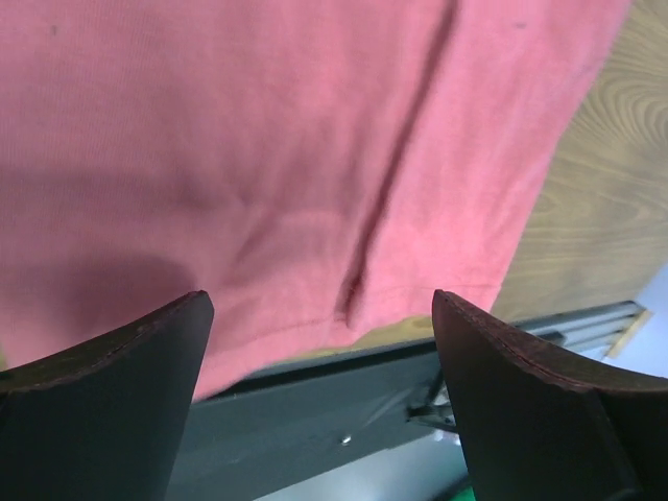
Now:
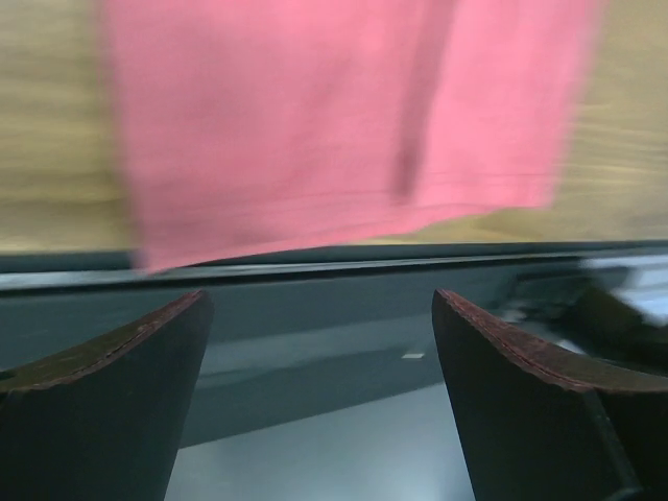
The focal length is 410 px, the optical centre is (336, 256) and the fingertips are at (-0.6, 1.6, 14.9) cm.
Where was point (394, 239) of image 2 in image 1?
[330, 350]
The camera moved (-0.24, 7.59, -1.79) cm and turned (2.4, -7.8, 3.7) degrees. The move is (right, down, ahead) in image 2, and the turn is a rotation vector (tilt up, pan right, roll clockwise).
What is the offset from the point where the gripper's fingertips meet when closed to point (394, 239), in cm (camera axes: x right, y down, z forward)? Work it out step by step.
In image 1: (330, 350)
Lens distortion: small
Without the rotation = (330, 350) rotated by (-2.4, 7.8, -3.7) degrees = (393, 368)
Shift in y = 368 - 239 = 129 px
Pixels from centre = 368 - 256 = 112 px
Depth = (focal length × move down - pixels from centre × move ahead) / shift = (410 × 7.59 - 112 × (-1.79)) / 129 = (3111.9 - (-200.48)) / 129 = 3312.38 / 129 = 25.7 cm
Right of the camera = (x - centre x) × depth / focal length = (394 - 336) × 25.7 / 410 = 3.6 cm
Down from the camera = (y - centre y) × depth / focal length = (239 - 256) × 25.7 / 410 = -1.1 cm
From the fingertips = (right, down, depth) - fingertips = (3.6, -1.1, 25.7) - (-0.6, 1.6, 14.9) = (4.2, -2.7, 10.8) cm
Would the fingertips close on that exact spot? no
